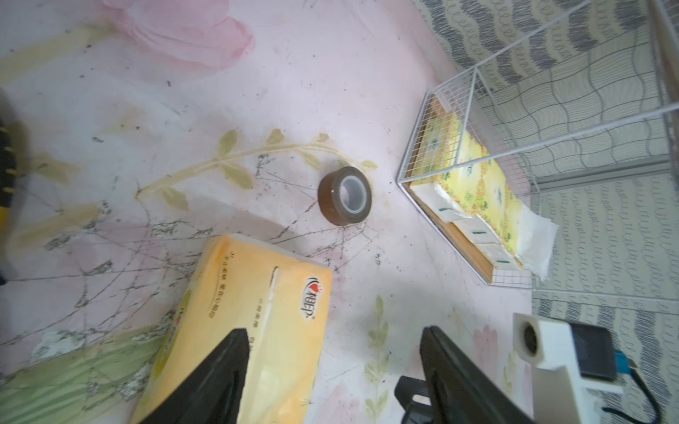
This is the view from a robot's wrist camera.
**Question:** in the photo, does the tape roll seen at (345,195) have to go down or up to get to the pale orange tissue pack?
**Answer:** down

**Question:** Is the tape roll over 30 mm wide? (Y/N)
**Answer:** Y

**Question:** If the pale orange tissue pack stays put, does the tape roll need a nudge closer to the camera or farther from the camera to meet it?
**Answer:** closer

